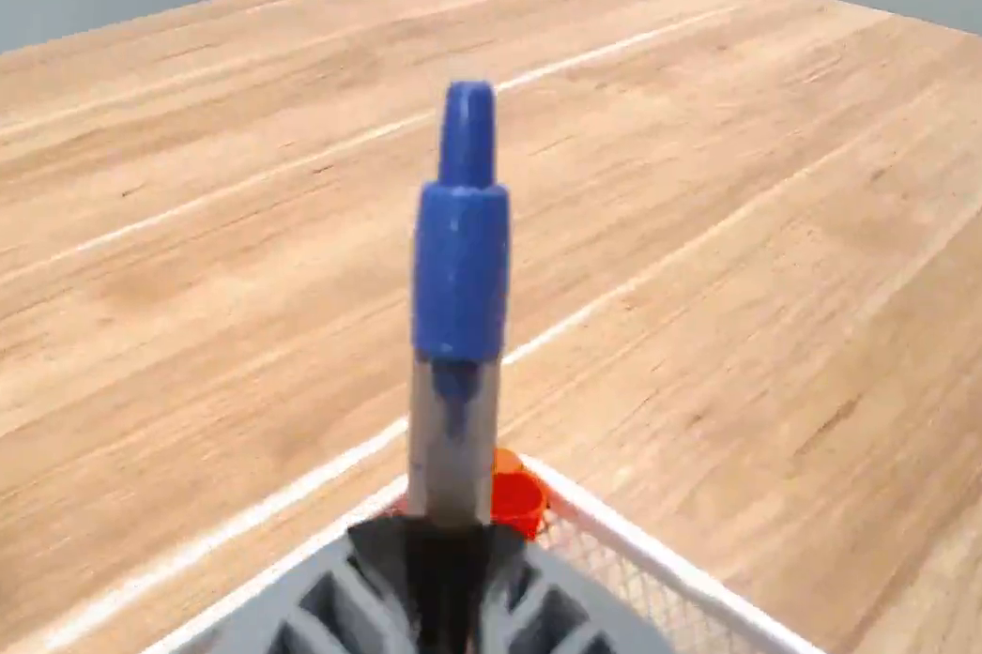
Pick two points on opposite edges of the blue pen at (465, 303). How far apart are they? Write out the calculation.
Actual size ≈ 1.0 cm
Edges: (412, 302), (506, 305)
Apparent size = sqrt((506 - 412)^2 + (305 - 302)^2) = 94 px
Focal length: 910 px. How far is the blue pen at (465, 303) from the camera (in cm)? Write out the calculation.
Distance from the camera = focal length * actual size / apparent size = 910 * 1.0 / 94 = 9.7 cm
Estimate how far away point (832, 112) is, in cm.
58.0
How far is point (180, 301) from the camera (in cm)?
39.2
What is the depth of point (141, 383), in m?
0.346
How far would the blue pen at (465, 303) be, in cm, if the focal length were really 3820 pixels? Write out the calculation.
Distance from the camera = focal length * actual size / apparent size = 3820 * 1.0 / 94 = 40.6 cm
